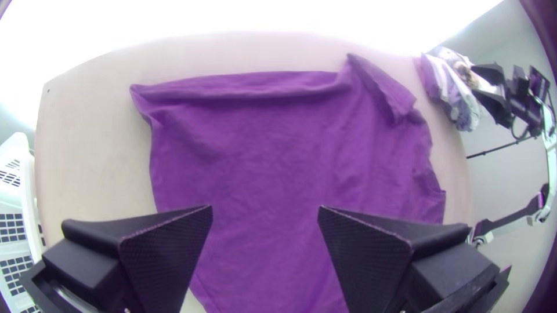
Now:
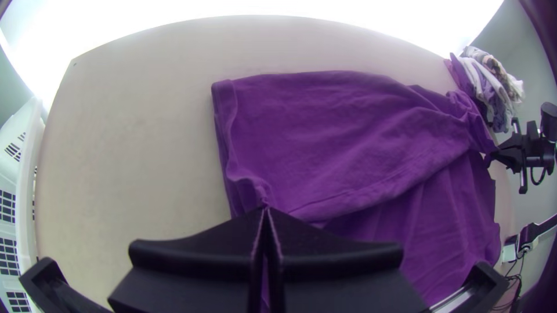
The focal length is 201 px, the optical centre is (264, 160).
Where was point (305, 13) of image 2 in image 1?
[268, 21]
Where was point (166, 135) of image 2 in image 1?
[148, 171]
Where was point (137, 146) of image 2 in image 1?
[126, 181]
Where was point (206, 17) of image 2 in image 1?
[169, 35]
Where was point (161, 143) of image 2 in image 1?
[145, 178]
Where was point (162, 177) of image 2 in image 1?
[151, 205]
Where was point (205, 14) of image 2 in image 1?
[169, 30]
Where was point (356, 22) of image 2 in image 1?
[321, 26]
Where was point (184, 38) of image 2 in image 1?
[150, 64]
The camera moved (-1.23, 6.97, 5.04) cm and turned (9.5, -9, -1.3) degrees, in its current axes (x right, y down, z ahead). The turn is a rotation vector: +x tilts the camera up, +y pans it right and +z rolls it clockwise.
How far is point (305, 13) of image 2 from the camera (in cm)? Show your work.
In image 1: (268, 21)
Lens distortion: too large to triangulate
Depth by eye ≈ 29.6 cm
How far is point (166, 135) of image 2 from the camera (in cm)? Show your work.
In image 1: (148, 171)
Lens distortion: too large to triangulate
Depth by eye ≈ 17.2 cm
